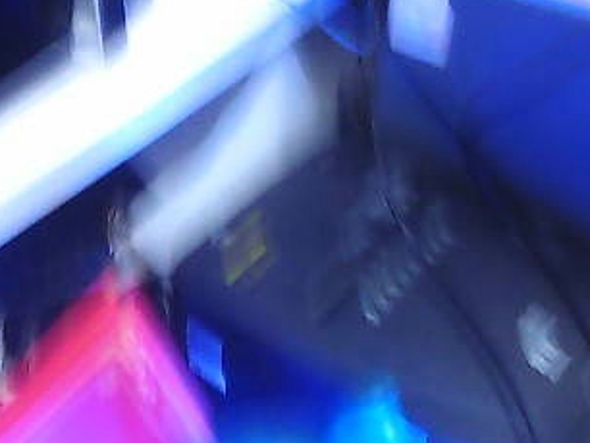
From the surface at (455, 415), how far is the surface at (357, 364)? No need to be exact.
0.10 m

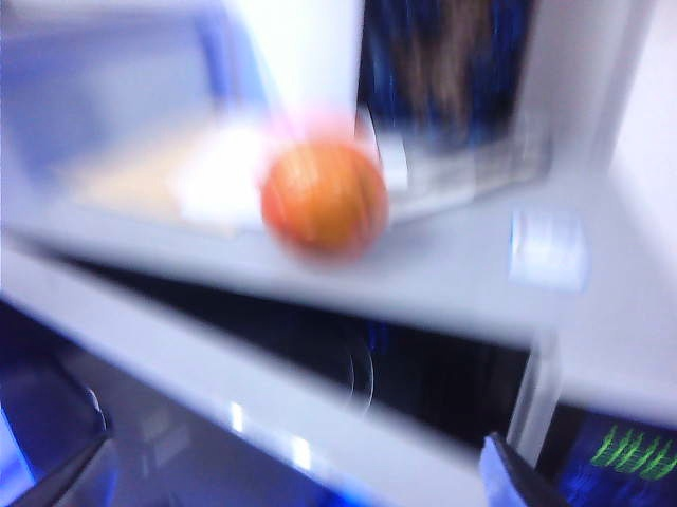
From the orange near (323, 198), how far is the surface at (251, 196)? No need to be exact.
0.09 m

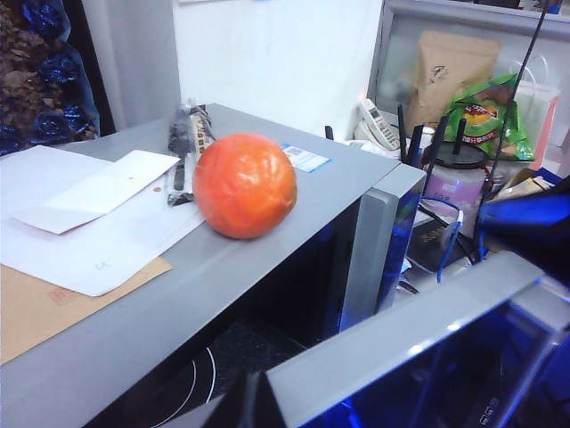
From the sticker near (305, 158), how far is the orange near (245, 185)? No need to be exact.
0.18 m

